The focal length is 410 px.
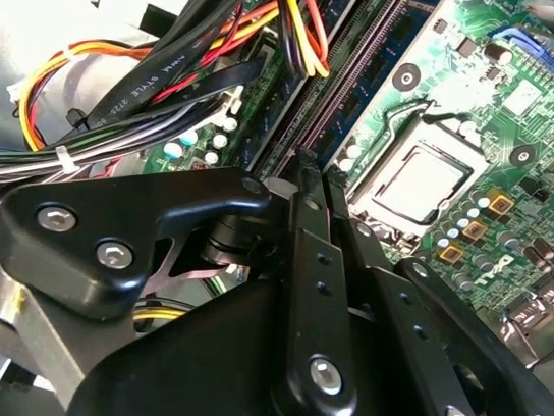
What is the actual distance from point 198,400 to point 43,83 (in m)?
0.152

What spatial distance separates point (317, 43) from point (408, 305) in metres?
0.068

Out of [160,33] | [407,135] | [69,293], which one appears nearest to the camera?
[69,293]

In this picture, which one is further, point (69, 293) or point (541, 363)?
point (541, 363)

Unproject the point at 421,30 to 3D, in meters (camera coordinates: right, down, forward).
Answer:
(0.052, -0.064, 0.143)

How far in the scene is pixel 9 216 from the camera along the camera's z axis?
69 mm

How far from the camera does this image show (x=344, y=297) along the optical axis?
0.085 meters

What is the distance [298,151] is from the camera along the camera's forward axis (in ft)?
0.575

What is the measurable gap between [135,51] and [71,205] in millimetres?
71

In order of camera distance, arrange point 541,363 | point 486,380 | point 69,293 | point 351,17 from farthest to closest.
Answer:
1. point 541,363
2. point 351,17
3. point 486,380
4. point 69,293

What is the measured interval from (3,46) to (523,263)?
0.288 m

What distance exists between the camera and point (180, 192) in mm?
97

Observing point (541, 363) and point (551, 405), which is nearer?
point (551, 405)

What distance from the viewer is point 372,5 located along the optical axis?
5.89 inches

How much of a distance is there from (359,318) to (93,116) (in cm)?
9.3

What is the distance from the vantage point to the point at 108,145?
0.113 m

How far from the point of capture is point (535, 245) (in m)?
0.224

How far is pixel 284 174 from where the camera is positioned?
179mm

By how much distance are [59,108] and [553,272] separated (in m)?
0.281

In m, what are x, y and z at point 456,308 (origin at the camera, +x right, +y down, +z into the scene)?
(0.048, 0.027, 0.107)

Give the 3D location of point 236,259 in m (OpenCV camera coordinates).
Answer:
(-0.011, 0.014, 0.112)

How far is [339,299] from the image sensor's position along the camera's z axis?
8.4cm

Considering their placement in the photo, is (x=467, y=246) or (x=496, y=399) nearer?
(x=496, y=399)
